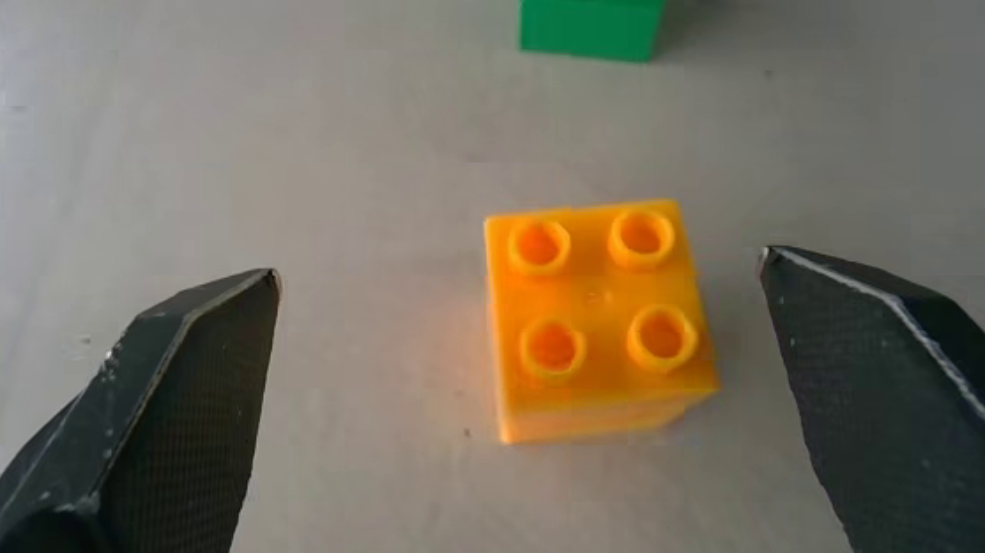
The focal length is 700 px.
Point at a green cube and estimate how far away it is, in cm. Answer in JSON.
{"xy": [557, 25], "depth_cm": 15.8}
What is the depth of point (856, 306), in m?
0.079
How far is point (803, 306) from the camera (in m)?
0.092
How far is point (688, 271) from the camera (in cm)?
10.8
